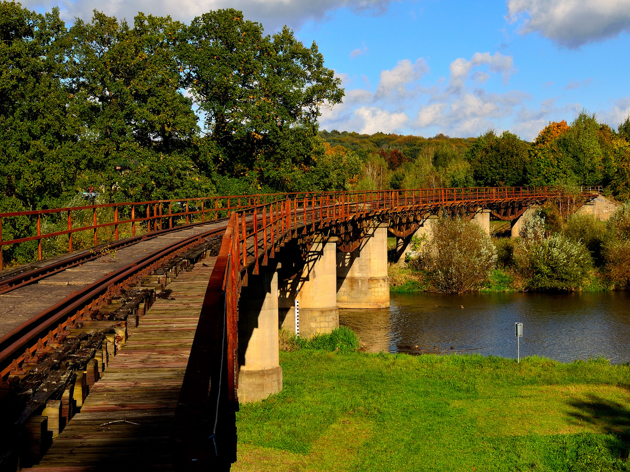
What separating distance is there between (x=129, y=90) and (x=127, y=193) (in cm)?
603

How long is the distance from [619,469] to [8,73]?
105 feet

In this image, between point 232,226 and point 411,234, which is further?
point 411,234

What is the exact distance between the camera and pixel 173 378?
485cm

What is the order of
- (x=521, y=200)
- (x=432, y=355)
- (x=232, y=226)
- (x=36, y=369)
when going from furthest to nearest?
(x=521, y=200) → (x=432, y=355) → (x=232, y=226) → (x=36, y=369)

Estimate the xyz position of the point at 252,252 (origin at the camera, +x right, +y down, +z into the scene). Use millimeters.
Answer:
(-1618, 438, 14652)

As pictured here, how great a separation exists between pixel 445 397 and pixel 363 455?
17.4 feet

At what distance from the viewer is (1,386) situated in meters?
5.21

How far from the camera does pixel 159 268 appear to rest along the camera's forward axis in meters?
11.3

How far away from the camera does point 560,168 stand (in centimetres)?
7010

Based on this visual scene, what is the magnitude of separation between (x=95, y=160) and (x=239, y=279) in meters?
24.8

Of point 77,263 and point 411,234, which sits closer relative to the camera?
point 77,263

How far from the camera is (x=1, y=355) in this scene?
5365 mm

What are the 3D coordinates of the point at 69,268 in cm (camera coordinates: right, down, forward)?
(-527, 71, 1221)

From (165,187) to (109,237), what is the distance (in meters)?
4.37

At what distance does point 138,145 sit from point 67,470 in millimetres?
32823

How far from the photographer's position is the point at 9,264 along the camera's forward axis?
30798 millimetres

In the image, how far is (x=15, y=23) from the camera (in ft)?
104

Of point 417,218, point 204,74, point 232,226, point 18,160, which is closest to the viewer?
point 232,226

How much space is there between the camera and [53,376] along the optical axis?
515cm

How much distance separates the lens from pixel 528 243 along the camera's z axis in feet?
155

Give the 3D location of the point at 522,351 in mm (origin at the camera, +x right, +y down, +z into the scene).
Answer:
(9699, 5418, 26037)
